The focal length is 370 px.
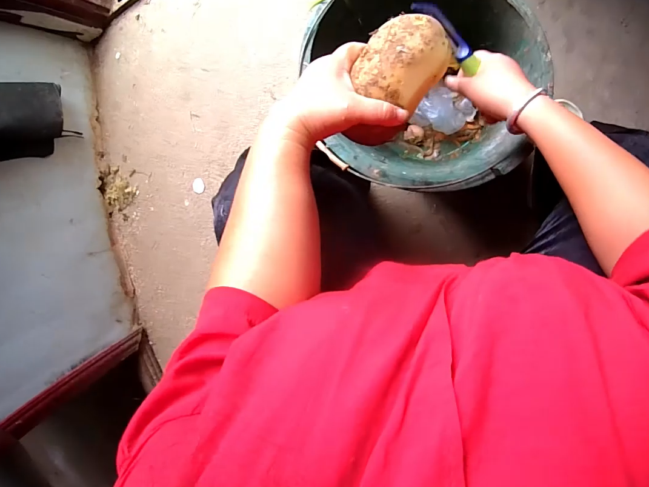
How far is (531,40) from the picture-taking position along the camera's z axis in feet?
1.334

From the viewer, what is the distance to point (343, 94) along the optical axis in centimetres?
30.3

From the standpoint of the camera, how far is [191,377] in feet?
0.724

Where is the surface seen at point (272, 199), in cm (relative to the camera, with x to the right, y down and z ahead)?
(-4.2, -3.4, 29.6)

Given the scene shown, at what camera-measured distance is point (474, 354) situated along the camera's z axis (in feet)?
0.602

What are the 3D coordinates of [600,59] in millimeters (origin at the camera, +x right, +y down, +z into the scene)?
(602, -430, 598)

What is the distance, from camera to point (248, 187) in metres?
0.307

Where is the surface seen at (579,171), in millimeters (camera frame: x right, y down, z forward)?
(218, -63, 264)

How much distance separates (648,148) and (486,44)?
0.424 metres

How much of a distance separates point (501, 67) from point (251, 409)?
15.04 inches

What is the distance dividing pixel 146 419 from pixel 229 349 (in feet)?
0.251

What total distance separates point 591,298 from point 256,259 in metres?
0.238

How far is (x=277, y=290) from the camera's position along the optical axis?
0.284 metres

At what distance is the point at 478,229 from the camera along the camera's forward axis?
2.473ft

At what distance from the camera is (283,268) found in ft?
0.951

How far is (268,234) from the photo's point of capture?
29.1cm

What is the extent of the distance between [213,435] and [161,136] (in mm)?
926
